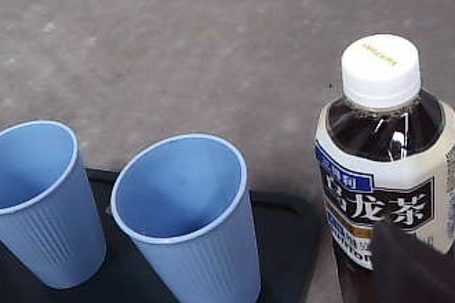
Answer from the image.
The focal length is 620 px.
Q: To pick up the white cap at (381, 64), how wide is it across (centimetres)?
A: About 3.0 centimeters.
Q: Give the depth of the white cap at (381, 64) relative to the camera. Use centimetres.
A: That's 25.1 centimeters.
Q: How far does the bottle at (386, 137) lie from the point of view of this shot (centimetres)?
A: Around 25.7 centimeters.
